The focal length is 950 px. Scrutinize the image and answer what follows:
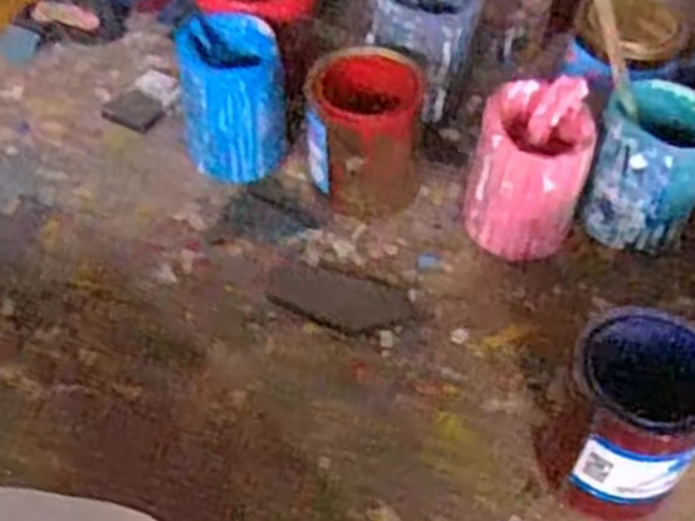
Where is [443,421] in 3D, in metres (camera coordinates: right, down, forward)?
(0.080, 0.135, 0.796)

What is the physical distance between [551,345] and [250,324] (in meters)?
0.27

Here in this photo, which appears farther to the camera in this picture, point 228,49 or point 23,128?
point 23,128

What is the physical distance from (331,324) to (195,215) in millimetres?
190

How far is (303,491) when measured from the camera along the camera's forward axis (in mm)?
753

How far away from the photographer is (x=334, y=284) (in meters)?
0.88

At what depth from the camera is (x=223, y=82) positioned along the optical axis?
2.901 feet

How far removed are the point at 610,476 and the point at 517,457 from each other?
0.10 meters

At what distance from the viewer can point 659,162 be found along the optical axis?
0.82 m

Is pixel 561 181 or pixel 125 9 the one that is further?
pixel 125 9

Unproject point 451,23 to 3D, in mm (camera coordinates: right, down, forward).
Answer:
(100, -228, 927)

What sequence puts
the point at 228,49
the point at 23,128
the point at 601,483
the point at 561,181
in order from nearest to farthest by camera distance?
the point at 601,483 < the point at 561,181 < the point at 228,49 < the point at 23,128

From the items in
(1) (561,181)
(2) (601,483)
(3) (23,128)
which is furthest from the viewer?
(3) (23,128)

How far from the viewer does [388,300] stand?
0.87 m

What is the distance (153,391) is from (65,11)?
1.679ft

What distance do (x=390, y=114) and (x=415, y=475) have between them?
13.54 inches

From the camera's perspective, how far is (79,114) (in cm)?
104.0

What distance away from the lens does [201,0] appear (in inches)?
39.71

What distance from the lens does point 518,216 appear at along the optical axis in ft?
2.78

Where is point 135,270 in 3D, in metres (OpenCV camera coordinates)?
(-0.200, 0.010, 0.898)

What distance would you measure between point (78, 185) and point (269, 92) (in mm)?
232

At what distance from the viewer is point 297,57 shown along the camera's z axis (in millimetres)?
1034

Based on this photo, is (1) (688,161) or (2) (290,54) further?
(2) (290,54)
